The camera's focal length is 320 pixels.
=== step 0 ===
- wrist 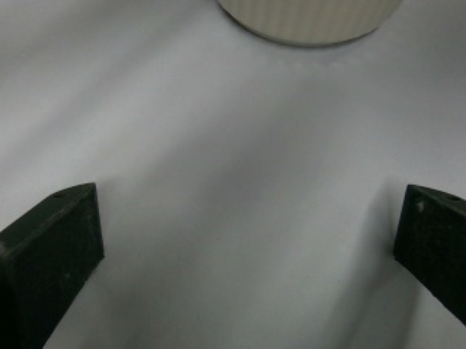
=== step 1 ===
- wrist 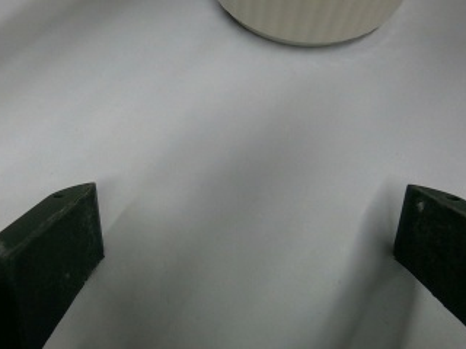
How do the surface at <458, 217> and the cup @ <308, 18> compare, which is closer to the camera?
the surface at <458, 217>
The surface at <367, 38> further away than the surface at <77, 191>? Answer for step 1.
yes
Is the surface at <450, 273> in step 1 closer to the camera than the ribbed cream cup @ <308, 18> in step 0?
yes
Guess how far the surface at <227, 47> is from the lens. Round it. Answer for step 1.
5 inches
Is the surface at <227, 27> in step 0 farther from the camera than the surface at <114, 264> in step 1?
yes
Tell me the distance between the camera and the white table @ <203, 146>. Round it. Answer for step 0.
4 inches
